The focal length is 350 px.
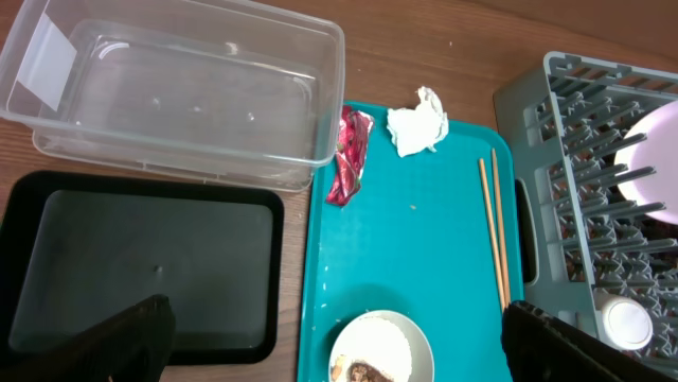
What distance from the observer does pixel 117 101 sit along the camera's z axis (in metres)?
0.421

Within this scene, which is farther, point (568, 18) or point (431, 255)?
point (568, 18)

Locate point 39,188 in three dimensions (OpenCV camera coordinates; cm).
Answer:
(-32.3, -0.4, 36.7)

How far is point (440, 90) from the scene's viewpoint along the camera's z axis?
0.551 meters

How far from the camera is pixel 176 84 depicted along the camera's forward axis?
0.444 meters

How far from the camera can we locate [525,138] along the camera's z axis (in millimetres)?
504

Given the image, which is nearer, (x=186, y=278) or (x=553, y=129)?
(x=186, y=278)

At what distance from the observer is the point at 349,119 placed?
466 mm

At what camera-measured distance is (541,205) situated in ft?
1.548

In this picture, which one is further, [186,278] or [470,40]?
[470,40]

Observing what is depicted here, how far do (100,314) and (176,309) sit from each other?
0.074 metres

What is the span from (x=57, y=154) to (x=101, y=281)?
152 millimetres

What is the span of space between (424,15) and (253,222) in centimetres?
45.4

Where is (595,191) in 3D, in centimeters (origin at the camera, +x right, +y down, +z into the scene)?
(41.4, -0.1, 55.0)

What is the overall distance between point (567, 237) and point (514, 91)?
234mm

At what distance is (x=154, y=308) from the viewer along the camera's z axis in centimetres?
8.5

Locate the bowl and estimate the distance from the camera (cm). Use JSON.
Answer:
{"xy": [379, 349], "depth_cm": 40.5}

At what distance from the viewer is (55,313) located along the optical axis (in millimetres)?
349
